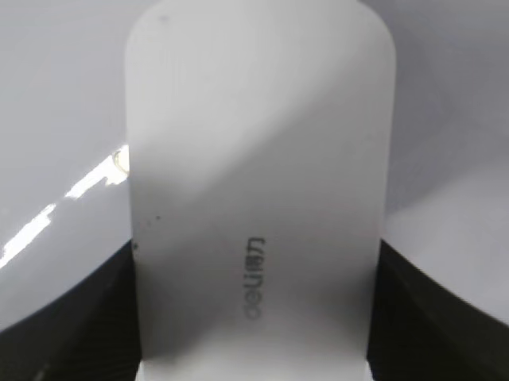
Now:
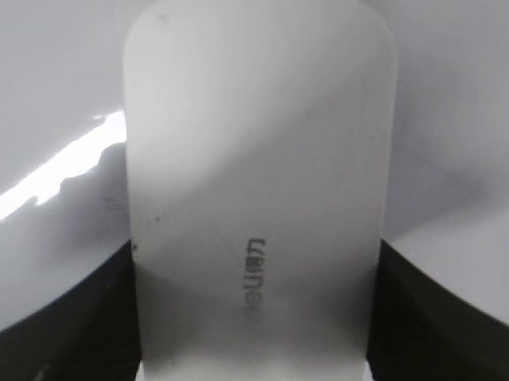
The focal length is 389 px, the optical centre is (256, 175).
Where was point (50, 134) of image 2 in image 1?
[90, 119]
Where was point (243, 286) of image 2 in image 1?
moved
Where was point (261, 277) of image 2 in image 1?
moved
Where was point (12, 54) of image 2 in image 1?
[57, 56]
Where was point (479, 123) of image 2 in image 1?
[474, 95]
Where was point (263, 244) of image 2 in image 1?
moved
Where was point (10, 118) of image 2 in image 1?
[60, 108]
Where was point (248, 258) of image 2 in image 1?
moved
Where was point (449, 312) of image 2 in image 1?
on the gripper
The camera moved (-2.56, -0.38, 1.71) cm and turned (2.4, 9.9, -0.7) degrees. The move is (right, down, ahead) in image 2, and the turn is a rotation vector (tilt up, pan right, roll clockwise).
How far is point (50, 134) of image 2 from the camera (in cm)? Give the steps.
Match in image 1: (90, 119)
Lens distortion: small
Without the rotation = (90, 119) rotated by (-2.4, -9.9, 0.7) degrees = (5, 128)
Parallax in x = 5 - 50 = -45 px
Pixels from centre = 5 - 256 = -251 px
Depth = (focal length × move right - pixels from centre × move ahead) / parallax = (389 × (-2.56) - (-251) × 1.71) / (-45) = (-995.84 - (-429.21)) / (-45) = -566.63 / (-45) = 12.6 cm
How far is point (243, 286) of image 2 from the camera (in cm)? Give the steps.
Match in image 1: it moved, so can't triangulate
Estimated depth ≈ 9.4 cm
